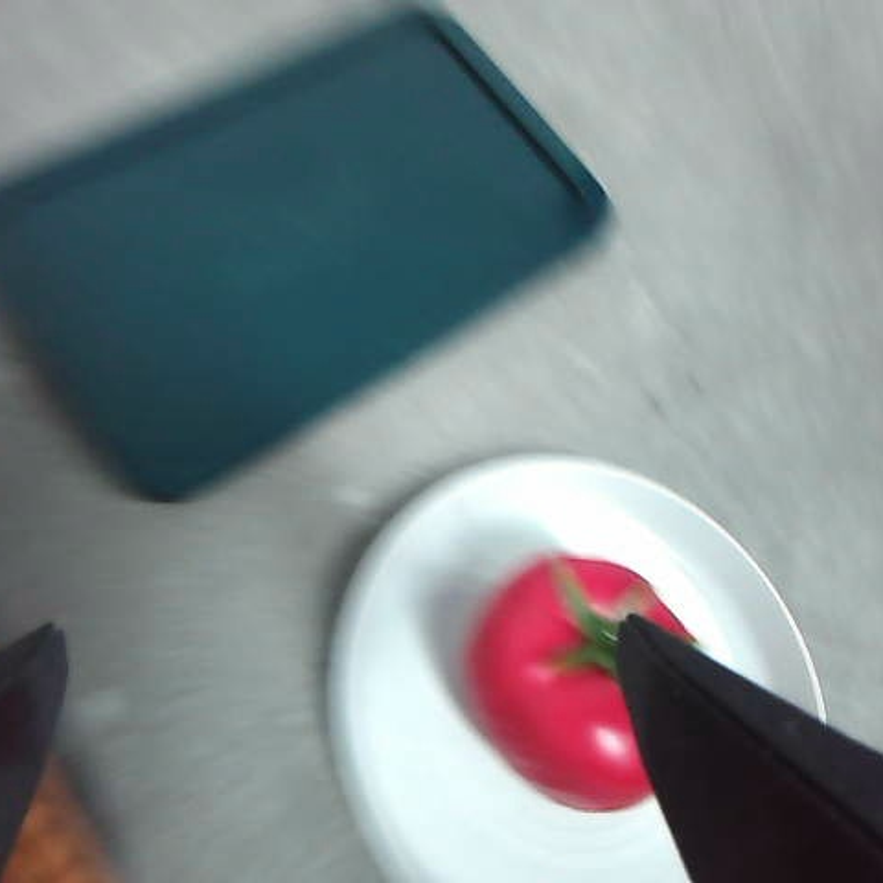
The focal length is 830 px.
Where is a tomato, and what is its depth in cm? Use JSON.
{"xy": [545, 694], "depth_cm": 26.9}
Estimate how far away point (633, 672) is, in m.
0.12
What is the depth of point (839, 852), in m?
0.07
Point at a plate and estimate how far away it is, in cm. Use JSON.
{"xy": [447, 814], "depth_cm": 30.2}
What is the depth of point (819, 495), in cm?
37.7
